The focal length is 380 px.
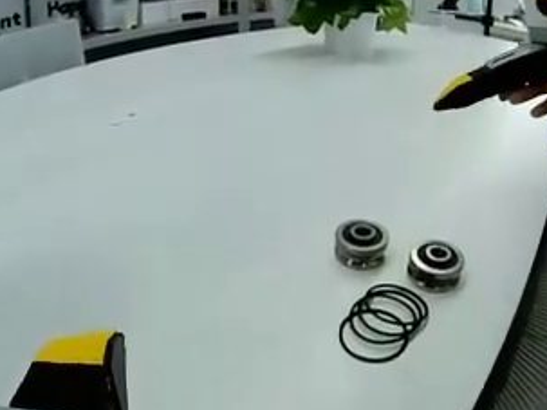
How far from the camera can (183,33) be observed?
264.5 cm

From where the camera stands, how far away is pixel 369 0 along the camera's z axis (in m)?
0.863

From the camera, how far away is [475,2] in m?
1.835

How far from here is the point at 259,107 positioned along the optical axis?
61.8 cm

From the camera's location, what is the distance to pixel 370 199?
1.204 ft

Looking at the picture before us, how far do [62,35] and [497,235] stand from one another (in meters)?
1.276

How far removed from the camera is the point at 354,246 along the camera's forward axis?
28.1 centimetres

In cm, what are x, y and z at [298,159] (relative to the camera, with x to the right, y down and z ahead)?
(2.9, -5.3, 44.6)

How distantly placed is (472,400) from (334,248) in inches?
6.27

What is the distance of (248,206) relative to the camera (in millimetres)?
369

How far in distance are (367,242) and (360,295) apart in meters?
0.043

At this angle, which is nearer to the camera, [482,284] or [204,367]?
[204,367]

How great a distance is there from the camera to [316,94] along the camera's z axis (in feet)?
2.193

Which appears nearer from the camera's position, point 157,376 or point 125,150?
point 157,376

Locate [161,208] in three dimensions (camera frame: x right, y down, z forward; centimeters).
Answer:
(-11.2, 0.5, 37.1)

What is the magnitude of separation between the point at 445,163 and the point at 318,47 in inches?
31.90

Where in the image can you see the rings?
(387,322)

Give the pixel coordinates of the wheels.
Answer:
[360,246]

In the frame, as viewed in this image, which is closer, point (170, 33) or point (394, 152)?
point (394, 152)
